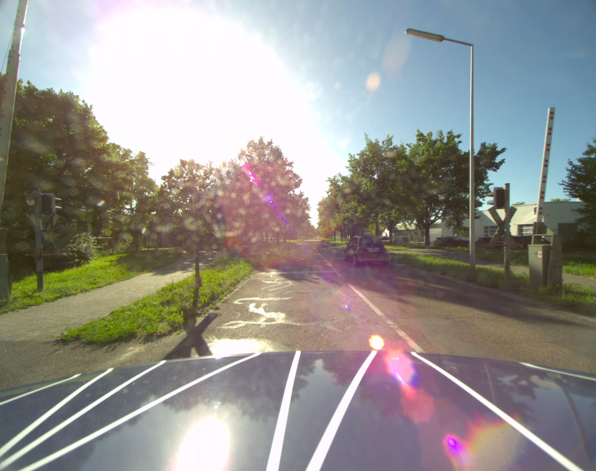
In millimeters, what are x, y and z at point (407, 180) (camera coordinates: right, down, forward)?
(10129, -5060, 20767)

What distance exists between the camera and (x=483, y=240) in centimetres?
2321

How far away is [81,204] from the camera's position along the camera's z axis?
1665 cm

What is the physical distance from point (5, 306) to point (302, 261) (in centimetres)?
1136

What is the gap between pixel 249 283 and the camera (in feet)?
26.4

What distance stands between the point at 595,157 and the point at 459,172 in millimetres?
8636

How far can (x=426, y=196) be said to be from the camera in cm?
2226

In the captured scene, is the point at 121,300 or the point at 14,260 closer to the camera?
the point at 121,300

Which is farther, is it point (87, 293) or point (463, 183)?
point (463, 183)

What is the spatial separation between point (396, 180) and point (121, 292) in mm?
18846

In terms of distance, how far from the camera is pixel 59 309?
17.9ft

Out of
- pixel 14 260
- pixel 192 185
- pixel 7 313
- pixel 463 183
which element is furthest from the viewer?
pixel 192 185

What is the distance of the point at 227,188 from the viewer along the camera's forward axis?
109 feet

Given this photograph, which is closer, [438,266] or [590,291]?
[590,291]

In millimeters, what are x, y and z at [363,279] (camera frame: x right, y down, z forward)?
(2409, 1621, 8198)

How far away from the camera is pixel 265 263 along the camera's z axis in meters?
13.6

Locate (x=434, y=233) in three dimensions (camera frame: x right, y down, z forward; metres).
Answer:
(32.00, -0.52, 52.26)

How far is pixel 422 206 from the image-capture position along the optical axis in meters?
26.7

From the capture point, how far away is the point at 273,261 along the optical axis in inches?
600

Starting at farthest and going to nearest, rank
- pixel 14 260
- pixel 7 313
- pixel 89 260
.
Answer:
pixel 89 260 → pixel 14 260 → pixel 7 313

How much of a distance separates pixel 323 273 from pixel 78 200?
62.1ft

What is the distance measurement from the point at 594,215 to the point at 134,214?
187 feet

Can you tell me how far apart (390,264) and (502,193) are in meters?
4.33
